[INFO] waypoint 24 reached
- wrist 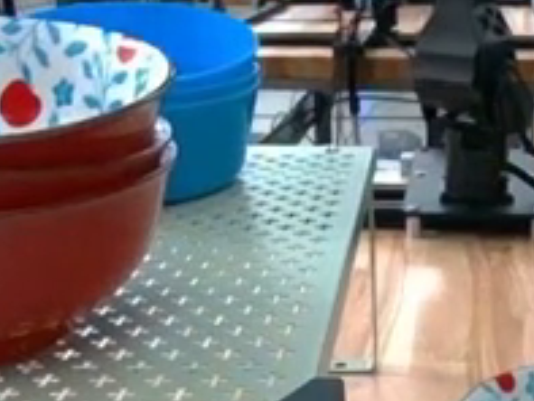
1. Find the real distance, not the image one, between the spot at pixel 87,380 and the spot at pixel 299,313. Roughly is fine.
7 centimetres
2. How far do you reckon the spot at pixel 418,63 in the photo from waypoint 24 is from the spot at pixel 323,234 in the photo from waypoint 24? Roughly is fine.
39 centimetres
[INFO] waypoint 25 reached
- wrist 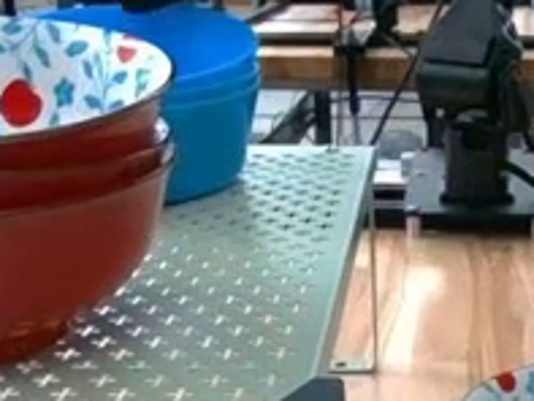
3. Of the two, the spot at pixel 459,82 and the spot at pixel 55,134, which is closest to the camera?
the spot at pixel 55,134
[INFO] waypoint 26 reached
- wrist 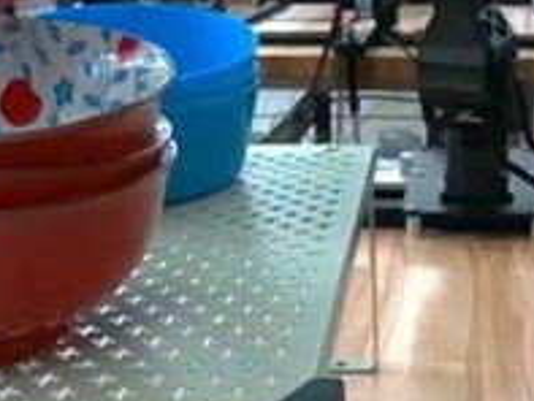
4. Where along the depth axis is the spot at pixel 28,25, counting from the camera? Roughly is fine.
33 centimetres
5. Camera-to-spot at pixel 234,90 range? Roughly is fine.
41 centimetres
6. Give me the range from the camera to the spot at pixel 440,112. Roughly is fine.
76 centimetres
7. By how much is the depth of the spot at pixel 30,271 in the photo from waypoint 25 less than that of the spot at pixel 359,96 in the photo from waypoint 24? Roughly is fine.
154 centimetres
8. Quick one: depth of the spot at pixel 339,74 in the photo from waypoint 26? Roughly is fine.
172 centimetres
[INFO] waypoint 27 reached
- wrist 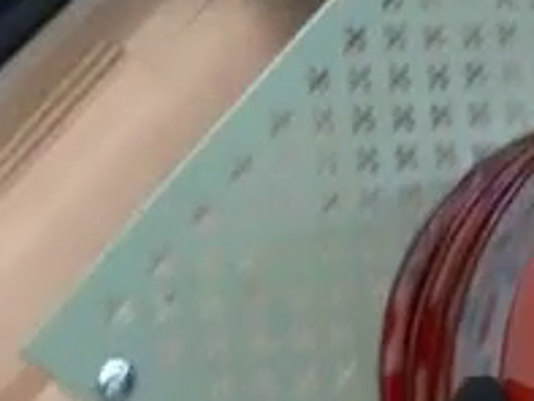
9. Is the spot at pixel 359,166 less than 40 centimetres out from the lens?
yes
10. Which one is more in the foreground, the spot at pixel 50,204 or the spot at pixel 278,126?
the spot at pixel 278,126
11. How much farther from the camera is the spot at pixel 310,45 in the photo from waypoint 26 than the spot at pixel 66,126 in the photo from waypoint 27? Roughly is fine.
148 centimetres
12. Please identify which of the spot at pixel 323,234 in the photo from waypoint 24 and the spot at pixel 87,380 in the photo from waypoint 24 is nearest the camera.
the spot at pixel 87,380 in the photo from waypoint 24
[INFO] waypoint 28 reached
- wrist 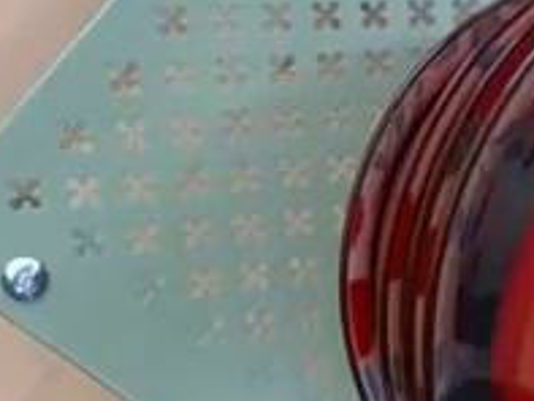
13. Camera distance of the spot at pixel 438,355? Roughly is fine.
11 centimetres
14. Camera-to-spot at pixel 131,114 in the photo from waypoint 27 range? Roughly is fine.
38 centimetres
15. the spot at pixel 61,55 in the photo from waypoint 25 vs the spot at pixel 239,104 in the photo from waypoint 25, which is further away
the spot at pixel 239,104 in the photo from waypoint 25
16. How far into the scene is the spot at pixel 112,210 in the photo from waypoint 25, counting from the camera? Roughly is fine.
25 centimetres
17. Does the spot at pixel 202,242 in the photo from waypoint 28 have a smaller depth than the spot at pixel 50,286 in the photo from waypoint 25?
yes
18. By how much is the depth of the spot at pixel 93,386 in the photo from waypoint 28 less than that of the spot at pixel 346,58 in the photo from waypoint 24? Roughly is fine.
135 centimetres
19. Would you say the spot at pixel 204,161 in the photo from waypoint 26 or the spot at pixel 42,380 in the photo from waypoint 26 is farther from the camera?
the spot at pixel 204,161 in the photo from waypoint 26
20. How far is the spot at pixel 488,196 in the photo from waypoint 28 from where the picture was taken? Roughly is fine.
11 centimetres
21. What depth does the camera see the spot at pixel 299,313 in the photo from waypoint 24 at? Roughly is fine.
29 centimetres
